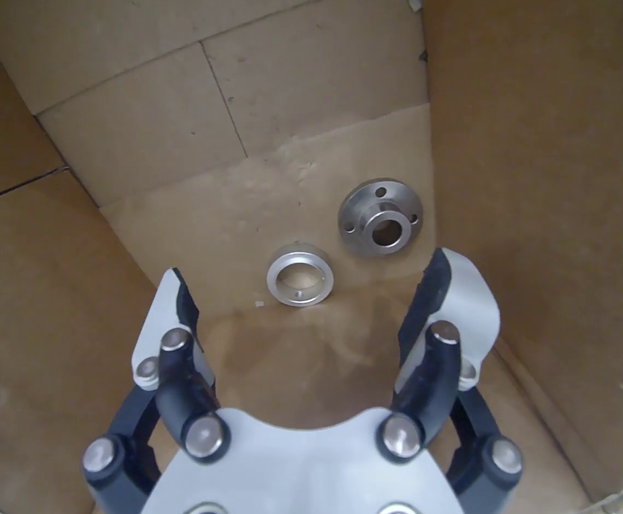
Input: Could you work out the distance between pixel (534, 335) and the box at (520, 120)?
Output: 81 mm
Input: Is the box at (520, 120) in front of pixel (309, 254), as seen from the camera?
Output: yes
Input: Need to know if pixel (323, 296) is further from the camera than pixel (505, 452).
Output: yes
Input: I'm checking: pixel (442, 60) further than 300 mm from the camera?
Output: no
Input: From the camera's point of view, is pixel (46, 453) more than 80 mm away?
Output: yes
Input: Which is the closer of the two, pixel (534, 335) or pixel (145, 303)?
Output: pixel (534, 335)
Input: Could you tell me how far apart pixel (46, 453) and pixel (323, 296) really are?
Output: 166 mm
